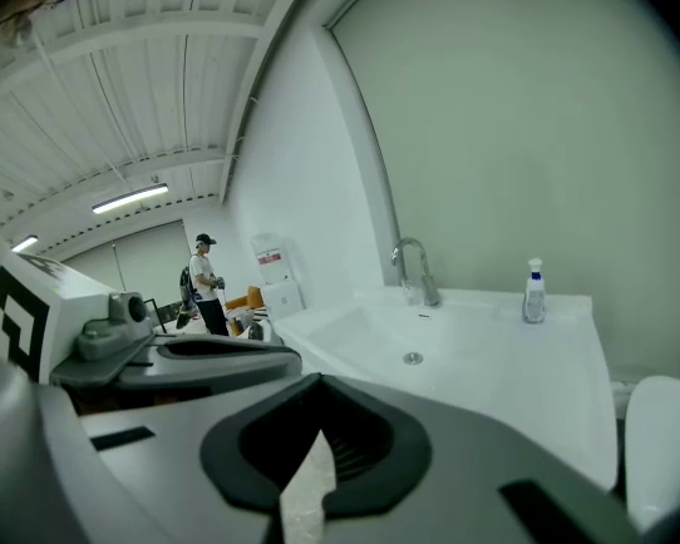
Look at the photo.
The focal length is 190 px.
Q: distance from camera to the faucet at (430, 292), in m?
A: It's roughly 0.636 m from the lens.
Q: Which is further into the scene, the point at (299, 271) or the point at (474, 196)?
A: Probably the point at (299, 271).
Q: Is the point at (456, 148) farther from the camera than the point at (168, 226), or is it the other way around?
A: The point at (168, 226), I'd say.
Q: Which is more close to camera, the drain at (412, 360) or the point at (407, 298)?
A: That's the drain at (412, 360).
